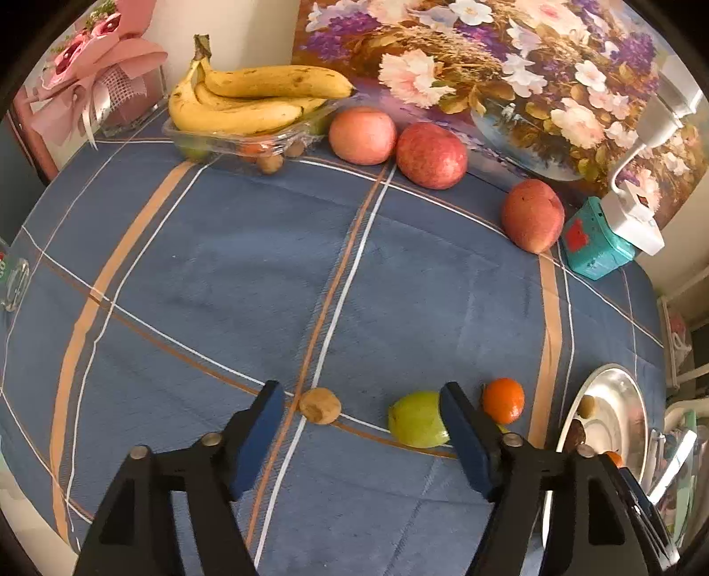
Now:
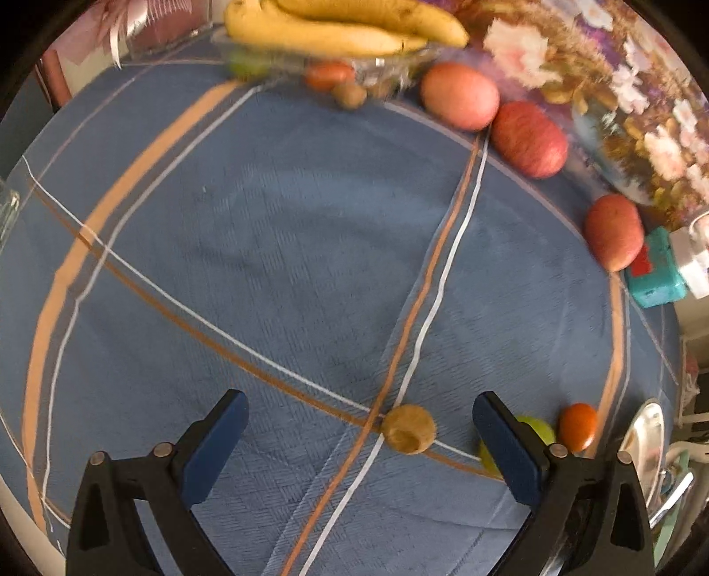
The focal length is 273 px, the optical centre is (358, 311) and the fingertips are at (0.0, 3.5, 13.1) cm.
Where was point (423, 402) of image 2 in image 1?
[332, 386]
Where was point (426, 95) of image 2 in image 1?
[332, 143]
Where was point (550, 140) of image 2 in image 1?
[441, 153]
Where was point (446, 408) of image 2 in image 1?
[354, 391]
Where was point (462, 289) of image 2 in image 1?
[361, 298]
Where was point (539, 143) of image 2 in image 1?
[431, 158]
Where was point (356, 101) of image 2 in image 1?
[274, 166]
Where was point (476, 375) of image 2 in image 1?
[379, 363]
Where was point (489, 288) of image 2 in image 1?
[386, 293]
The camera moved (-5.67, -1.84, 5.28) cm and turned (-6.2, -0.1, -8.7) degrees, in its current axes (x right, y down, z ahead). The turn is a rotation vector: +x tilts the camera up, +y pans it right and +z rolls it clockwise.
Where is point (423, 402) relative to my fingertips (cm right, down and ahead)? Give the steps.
Match in image 1: (332, 386)
Lens distortion: small
Corrected for the turn = (332, 386) rotated by (6.2, 0.1, 8.7) degrees = (324, 351)
Parallax in x = 324 - 423 = -99 px
Pixels from centre = 324 - 358 = -34 px
Depth = (focal length * move right - pixels from centre * move ahead) / parallax = (273 * (-5.67) - (-34) * 5.28) / (-99) = (-1547.91 - (-179.52)) / (-99) = -1368.39 / (-99) = 13.8 cm
Right of the camera ~ 3.5 cm
Down from the camera ~ 4.9 cm
Offset = (right, down, depth) - fingertips = (3.5, 4.9, 13.8) - (0.0, 3.5, 13.1) = (3.5, 1.4, 0.7) cm
If I closed now, would that point be between the fingertips? maybe
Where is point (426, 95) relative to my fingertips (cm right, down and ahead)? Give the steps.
Match in image 1: (332, 143)
Lens distortion: too large to triangulate
Estimated depth ~ 17.3 cm
Right of the camera ~ 5.8 cm
Down from the camera ~ -18.4 cm
Offset = (right, down, depth) - fingertips = (5.8, -18.4, 17.3) - (0.0, 3.5, 13.1) = (5.8, -21.9, 4.2) cm
If I closed now, would that point be between the fingertips? no
